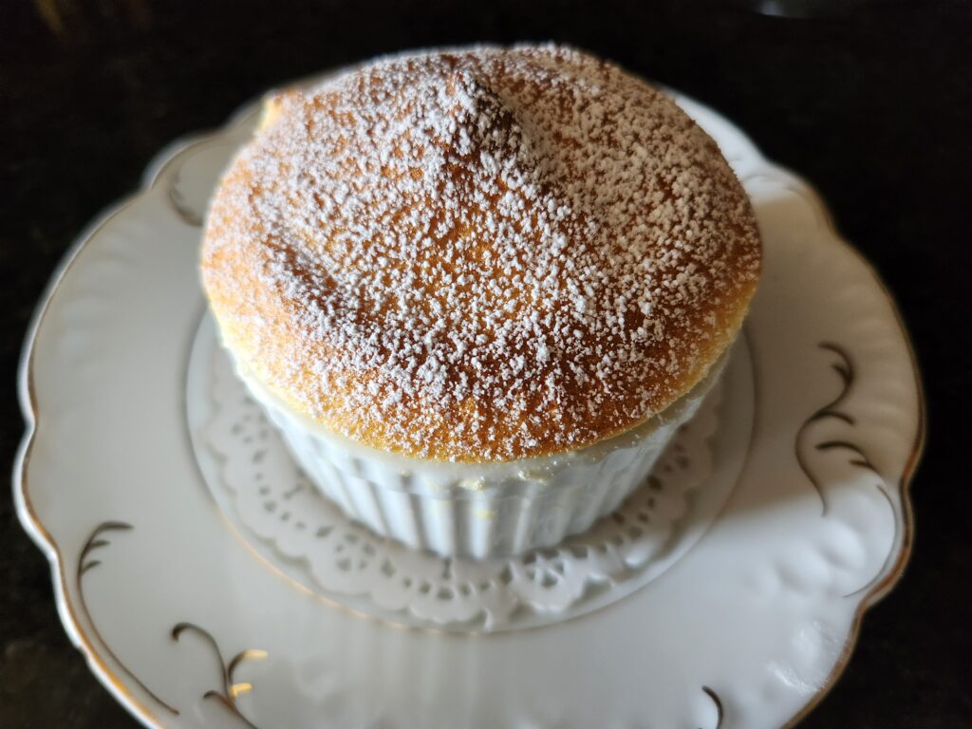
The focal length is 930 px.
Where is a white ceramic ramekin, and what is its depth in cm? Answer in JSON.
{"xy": [478, 490], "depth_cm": 15.7}
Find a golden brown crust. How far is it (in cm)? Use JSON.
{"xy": [478, 253], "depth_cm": 15.8}
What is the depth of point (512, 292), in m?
0.156
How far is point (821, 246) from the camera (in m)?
0.212
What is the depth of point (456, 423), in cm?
14.9
